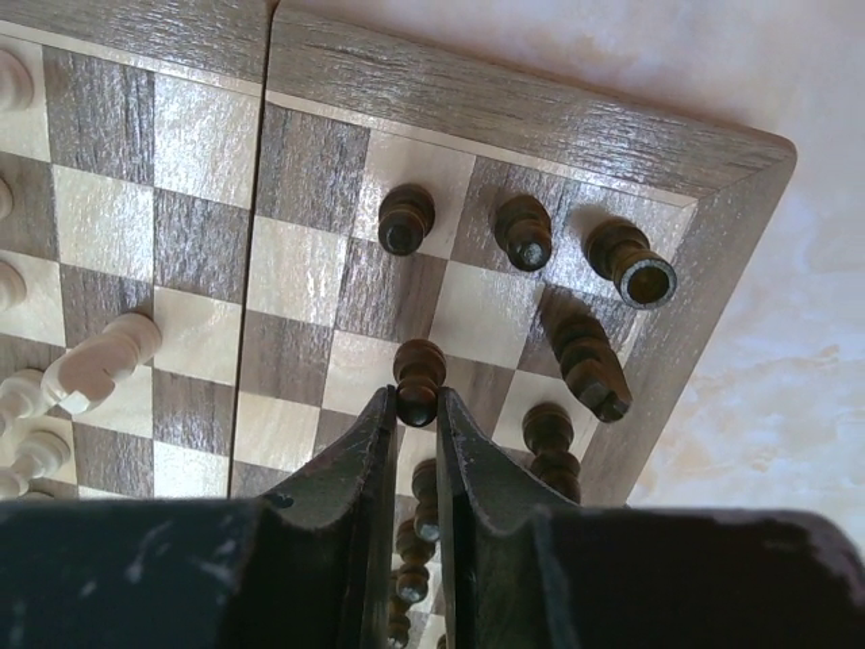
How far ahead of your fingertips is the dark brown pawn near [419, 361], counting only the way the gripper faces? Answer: approx. 1.1 cm
